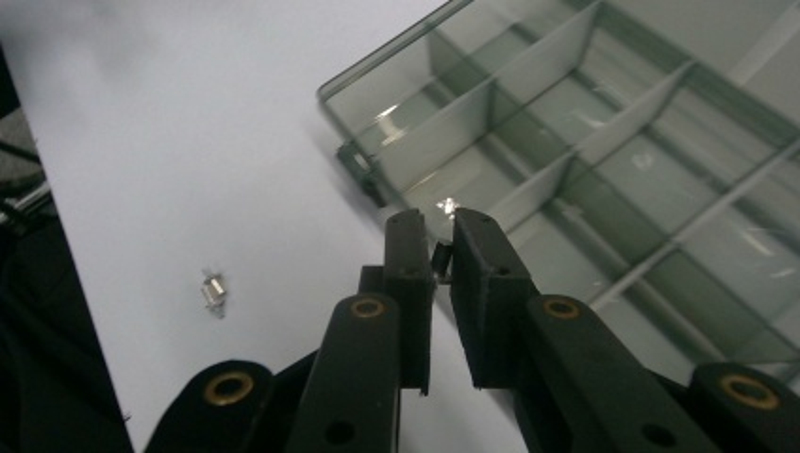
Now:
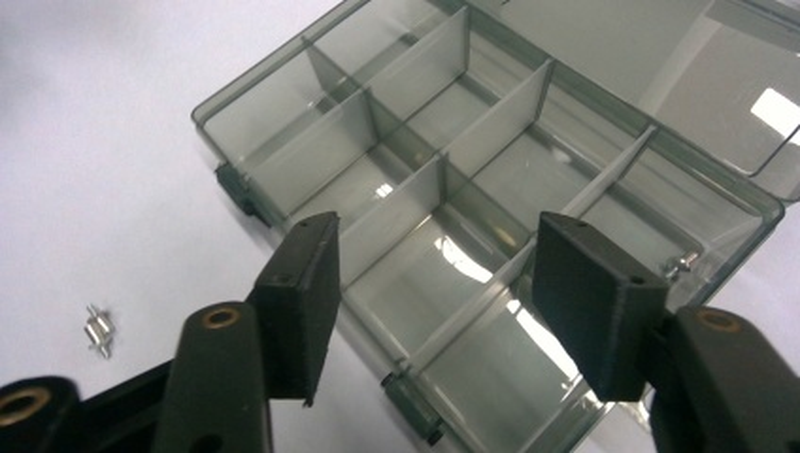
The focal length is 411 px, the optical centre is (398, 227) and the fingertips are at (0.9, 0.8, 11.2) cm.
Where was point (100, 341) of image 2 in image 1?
[215, 302]
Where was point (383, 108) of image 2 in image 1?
[510, 100]
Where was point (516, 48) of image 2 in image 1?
[646, 47]
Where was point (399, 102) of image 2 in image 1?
[519, 94]
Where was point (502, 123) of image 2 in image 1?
[627, 125]
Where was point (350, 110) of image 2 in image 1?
[474, 99]
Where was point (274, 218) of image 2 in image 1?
[391, 199]
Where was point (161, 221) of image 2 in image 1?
[268, 192]
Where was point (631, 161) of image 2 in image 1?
[768, 174]
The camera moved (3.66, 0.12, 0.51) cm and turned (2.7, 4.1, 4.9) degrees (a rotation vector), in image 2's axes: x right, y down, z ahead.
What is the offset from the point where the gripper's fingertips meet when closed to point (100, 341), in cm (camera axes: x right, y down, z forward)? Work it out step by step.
Same point in image 1: (215, 302)
Lens distortion: small
Without the rotation = (215, 302) rotated by (-2.7, -4.1, -4.9) degrees = (185, 343)
Shift in x = 185 − 100 = 85 px
Pixels from centre = 185 − 398 = -213 px
Depth = (focal length × move right − pixels from centre × move ahead) / shift = (411 × 3.66 − (-213) × 0.51) / 85 = (1504.26 − (-108.63)) / 85 = 1612.89 / 85 = 19.0 cm
Right of the camera = (x − centre x) × depth / focal length = (100 − 398) × 19.0 / 411 = -13.8 cm
Down from the camera = (y − centre y) × depth / focal length = (341 − 227) × 19.0 / 411 = 5.3 cm
Offset = (right, down, depth) − fingertips = (-13.8, 5.3, 19.0) − (0.9, 0.8, 11.2) = (-14.7, 4.5, 7.8) cm
Between the fingers? no
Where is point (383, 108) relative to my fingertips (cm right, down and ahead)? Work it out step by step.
Same point in image 1: (510, 100)
Lens distortion: small
Without the rotation = (510, 100) rotated by (-2.7, -4.1, -4.9) degrees = (468, 115)
Shift in x = 468 − 383 = 85 px
Pixels from centre = 468 − 398 = 70 px
Depth = (focal length × move right − pixels from centre × move ahead) / shift = (411 × 3.66 − 70 × 0.51) / 85 = (1504.26 − 35.7) / 85 = 1468.56 / 85 = 17.3 cm
Right of the camera = (x − centre x) × depth / focal length = (383 − 398) × 17.3 / 411 = -0.6 cm
Down from the camera = (y − centre y) × depth / focal length = (108 − 227) × 17.3 / 411 = -5.0 cm
Offset = (right, down, depth) − fingertips = (-0.6, -5.0, 17.3) − (0.9, 0.8, 11.2) = (-1.5, -5.8, 6.1) cm
Between the fingers? no
